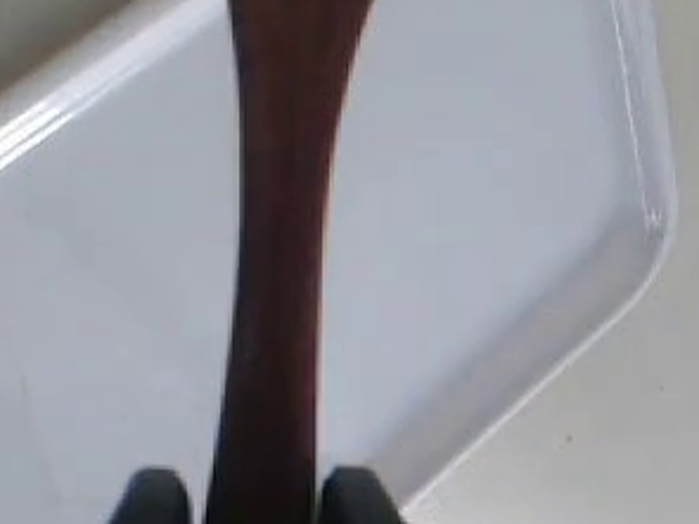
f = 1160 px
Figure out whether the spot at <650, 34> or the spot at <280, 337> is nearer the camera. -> the spot at <280, 337>
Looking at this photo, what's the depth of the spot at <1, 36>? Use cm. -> 23.4cm
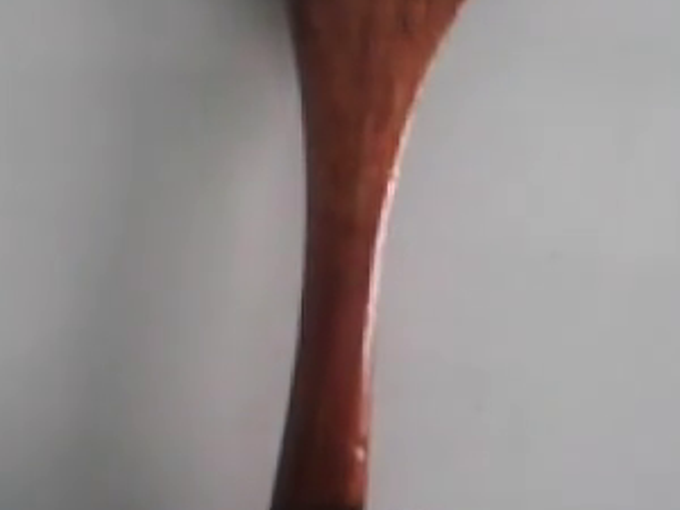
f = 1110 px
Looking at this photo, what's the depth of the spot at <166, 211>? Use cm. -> 12.8cm
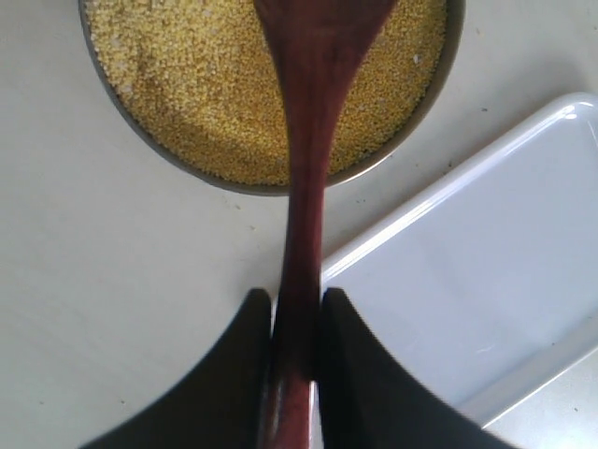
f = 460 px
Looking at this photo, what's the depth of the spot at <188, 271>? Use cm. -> 27.9cm
